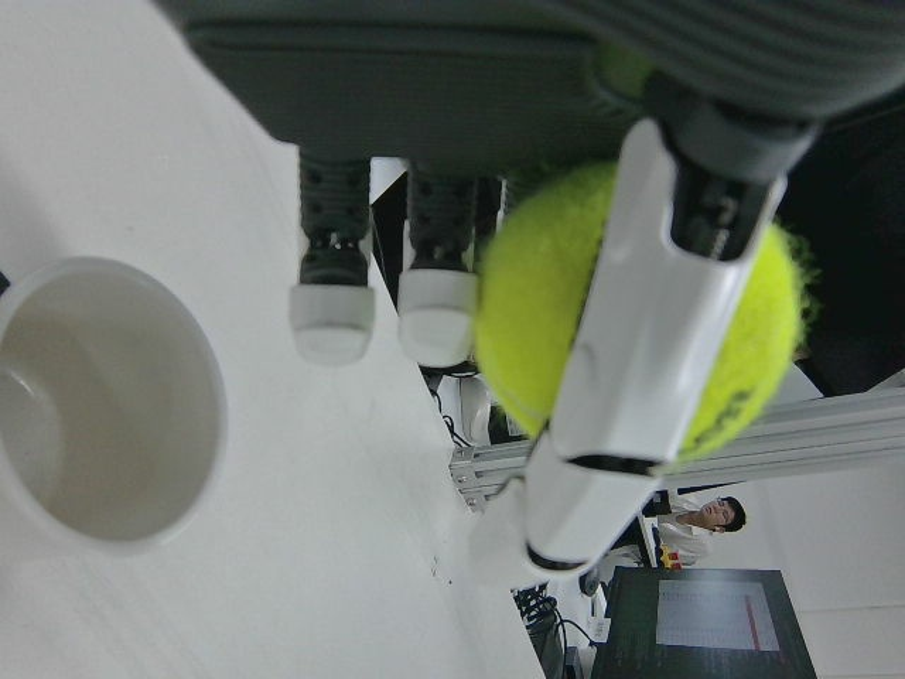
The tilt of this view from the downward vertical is 71 deg.
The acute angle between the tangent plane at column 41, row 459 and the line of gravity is 87 deg.
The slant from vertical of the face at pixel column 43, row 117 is 90 deg.
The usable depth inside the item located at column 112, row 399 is 3.3 inches.
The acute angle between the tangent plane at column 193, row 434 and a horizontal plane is 81 deg.
